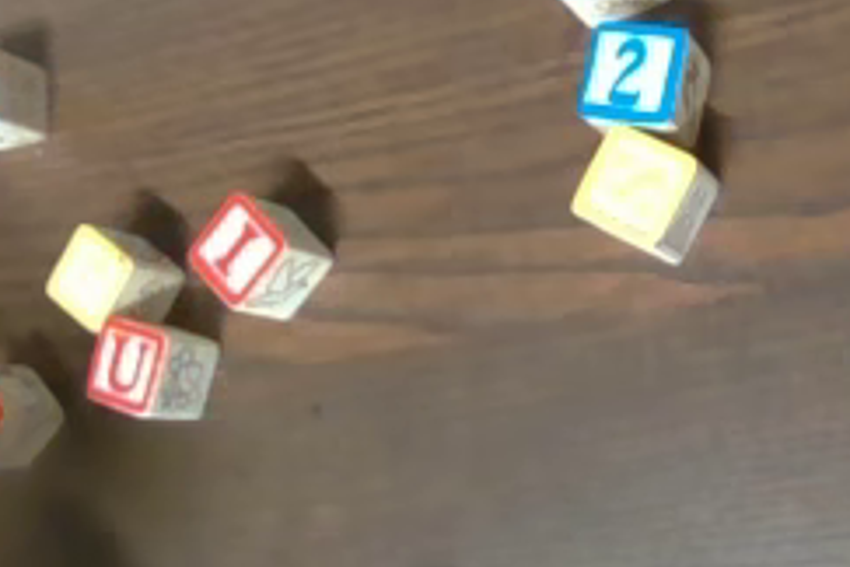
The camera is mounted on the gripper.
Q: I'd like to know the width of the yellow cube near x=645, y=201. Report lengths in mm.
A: Just about 37 millimeters.
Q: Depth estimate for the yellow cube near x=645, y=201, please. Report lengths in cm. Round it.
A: Somewhere near 34 centimeters.
